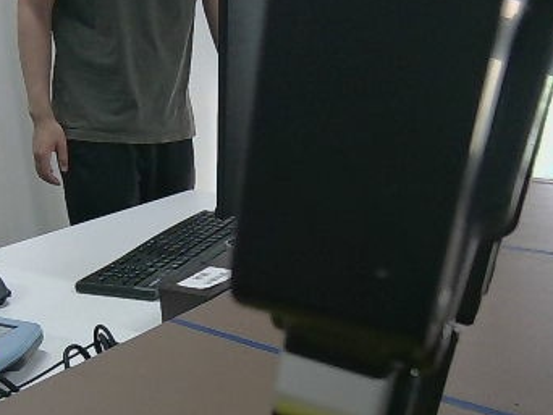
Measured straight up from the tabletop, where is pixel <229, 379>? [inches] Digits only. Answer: 0.0
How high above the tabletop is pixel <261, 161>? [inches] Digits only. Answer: 10.6
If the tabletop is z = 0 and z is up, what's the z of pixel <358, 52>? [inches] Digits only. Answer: 11.2
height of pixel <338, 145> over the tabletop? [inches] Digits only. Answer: 10.7
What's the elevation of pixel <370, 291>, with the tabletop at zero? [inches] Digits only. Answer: 9.9
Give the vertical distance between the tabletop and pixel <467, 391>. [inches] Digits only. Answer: 0.0
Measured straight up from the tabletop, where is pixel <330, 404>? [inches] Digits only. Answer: 8.8
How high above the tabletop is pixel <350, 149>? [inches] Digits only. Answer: 10.6
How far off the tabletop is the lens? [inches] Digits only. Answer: 11.5
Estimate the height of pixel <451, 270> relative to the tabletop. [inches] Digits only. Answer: 10.0
